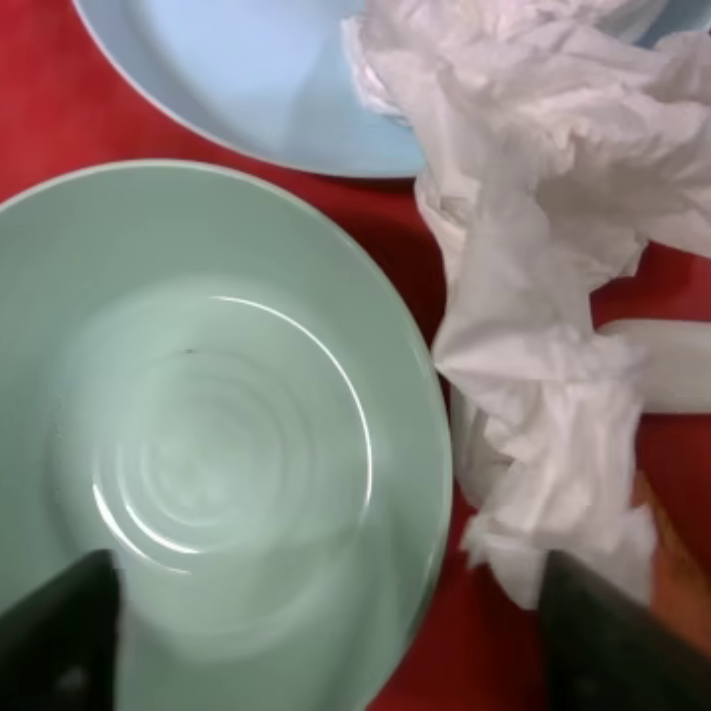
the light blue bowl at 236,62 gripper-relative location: Left: 2.7 cm / up: 6.8 cm / forward: 12.4 cm.
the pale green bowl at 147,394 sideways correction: Left: 4.8 cm.
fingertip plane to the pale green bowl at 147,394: 7.6 cm.
